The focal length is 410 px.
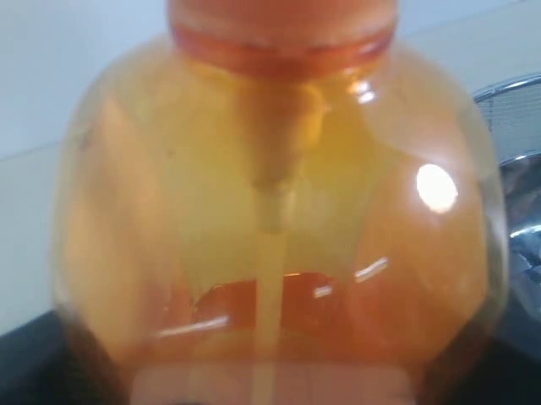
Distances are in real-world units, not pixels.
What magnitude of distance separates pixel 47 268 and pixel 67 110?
18.5 cm

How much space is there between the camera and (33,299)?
31.4cm

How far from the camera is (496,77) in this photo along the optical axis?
374 mm

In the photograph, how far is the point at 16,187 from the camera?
42.4cm

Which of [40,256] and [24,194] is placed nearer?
[40,256]

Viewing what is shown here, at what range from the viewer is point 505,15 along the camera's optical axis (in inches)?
17.29

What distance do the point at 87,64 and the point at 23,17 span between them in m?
0.065

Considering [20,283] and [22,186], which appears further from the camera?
[22,186]

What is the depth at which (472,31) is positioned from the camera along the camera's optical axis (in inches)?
17.01

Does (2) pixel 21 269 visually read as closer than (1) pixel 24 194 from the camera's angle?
Yes

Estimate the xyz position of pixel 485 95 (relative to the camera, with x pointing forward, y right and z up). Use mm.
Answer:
(254, 131, 54)

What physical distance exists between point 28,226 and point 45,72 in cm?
15.3

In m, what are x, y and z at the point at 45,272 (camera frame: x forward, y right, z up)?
(0.331, -0.176, -0.069)

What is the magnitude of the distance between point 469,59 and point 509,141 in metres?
0.166

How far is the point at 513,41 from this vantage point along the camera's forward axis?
1.330 feet

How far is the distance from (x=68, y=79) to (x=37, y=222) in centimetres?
14.7

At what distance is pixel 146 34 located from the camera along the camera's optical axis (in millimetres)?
403

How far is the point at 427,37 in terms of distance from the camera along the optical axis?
0.443m

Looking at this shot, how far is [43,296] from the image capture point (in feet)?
1.030

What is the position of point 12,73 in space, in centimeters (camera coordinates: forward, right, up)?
(40.8, -24.8, 10.7)

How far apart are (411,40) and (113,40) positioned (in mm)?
304
